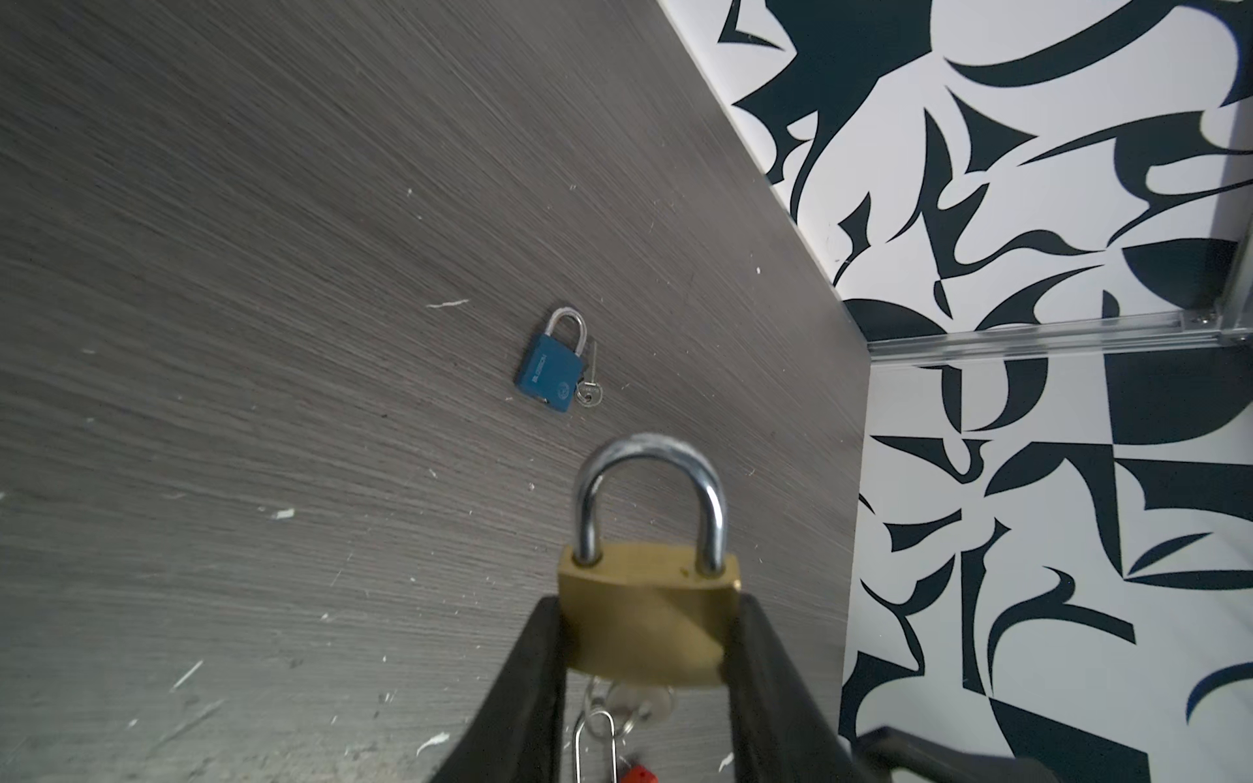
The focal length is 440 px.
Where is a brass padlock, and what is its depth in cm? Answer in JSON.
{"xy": [650, 599], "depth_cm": 8.3}
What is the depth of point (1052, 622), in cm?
55.2
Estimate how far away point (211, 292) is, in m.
0.17
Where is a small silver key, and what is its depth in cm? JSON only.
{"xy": [589, 393], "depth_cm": 31.2}
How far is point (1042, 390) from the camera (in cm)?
66.2
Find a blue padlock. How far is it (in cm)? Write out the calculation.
Pixel: (550, 373)
Opposite edges: (540, 399), (577, 312)
Span in the image = √((577 - 540)² + (399 - 312)²) = 95 px
Actual span ≈ 6.4 cm
Distance from the camera = focal length × actual span / span in the image = 440 × 6.4 / 95 = 29.6 cm
